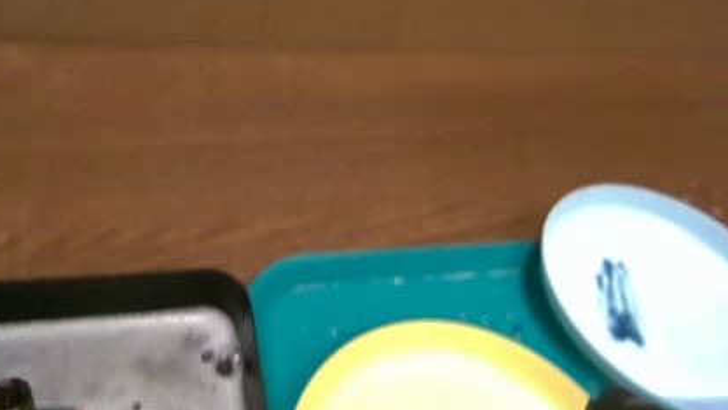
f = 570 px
what is distance between the point at (x=580, y=56) and the point at (x=124, y=121)
Report lengths in mm. Roughly is fine. Say it as you would aloud.
Five hundred fifty-six millimetres.
Work out whether the point at (x=580, y=56) or the point at (x=358, y=253) is the more distant one.
The point at (x=580, y=56).
More than 200 millimetres between the camera and the point at (x=177, y=307)? (yes/no)
Yes.
How far back from the lens is the point at (x=154, y=274) (mm)? Roughly is fine. Say it as you would aloud.
Three hundred one millimetres.
the point at (x=648, y=173) or the point at (x=124, y=121) nearer to camera
The point at (x=124, y=121).
Quick one: depth of the point at (x=447, y=147) (mm)? Roughly is fine. Say it as you would aloud.
Five hundred twenty-five millimetres.
The point at (x=154, y=274) and the point at (x=177, y=307): distance (mm)? Roughly is fine. Say it as you would aloud.
Twenty-eight millimetres.
